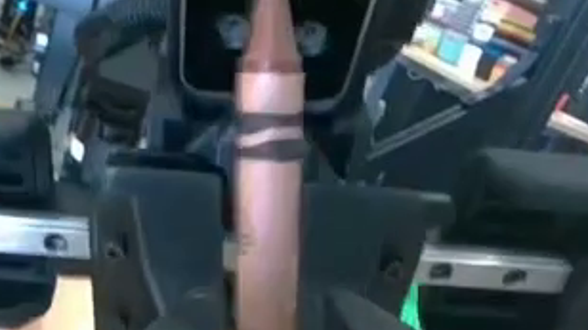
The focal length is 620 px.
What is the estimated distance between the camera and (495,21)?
264.9 centimetres

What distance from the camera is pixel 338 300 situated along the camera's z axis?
0.331 ft

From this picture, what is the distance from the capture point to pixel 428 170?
61.9cm

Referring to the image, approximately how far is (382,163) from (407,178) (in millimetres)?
30

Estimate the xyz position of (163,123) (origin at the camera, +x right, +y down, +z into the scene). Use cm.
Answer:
(-3.4, -1.1, 15.7)

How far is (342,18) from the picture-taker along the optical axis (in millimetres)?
144

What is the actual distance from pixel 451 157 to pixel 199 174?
507 millimetres

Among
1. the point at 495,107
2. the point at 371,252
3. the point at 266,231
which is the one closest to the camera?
the point at 266,231

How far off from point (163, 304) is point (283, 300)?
3.7cm

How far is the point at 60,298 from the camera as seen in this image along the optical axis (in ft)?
1.29

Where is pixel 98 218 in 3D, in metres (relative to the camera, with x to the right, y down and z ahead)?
(-0.045, 0.012, 0.136)

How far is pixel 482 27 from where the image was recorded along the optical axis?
2704mm

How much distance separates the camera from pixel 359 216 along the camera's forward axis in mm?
140

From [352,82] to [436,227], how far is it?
0.141 ft

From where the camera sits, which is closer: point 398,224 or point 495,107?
point 398,224

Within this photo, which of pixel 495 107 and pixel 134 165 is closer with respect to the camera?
pixel 134 165

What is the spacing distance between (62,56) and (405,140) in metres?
0.42

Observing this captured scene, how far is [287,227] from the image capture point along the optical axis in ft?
0.32

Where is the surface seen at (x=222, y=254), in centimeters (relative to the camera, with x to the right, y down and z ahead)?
(-1.6, 2.0, 13.5)

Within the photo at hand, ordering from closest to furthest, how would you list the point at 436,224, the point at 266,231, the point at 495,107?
the point at 266,231
the point at 436,224
the point at 495,107

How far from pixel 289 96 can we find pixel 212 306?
0.114ft

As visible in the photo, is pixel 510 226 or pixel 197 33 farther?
pixel 510 226

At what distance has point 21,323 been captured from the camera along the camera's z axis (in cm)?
16.8
